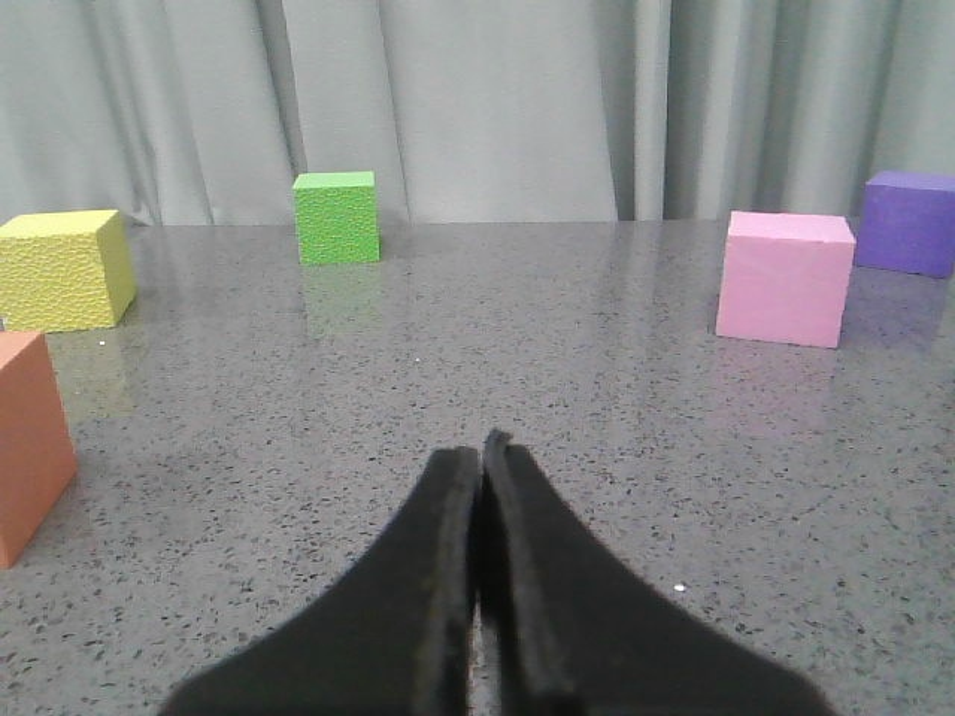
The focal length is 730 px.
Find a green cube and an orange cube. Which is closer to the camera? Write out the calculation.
Green cube: at (336, 212), depth: about 55.2 cm
Orange cube: at (38, 461), depth: about 26.9 cm
Depths: 26.9 < 55.2
Closer: orange cube
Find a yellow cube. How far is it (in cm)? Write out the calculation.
Position in the image: (67, 279)
Opposite edges: (67, 212), (67, 330)
Size in the image = 330 - 212 = 118 px
Actual size: about 7.5 cm
Depth = focal length * actual size / size in the image = 730 * 7.5 / 118 = 46.4 cm
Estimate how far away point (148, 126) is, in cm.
67.4
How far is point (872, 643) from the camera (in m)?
0.207
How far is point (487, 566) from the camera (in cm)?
10.2
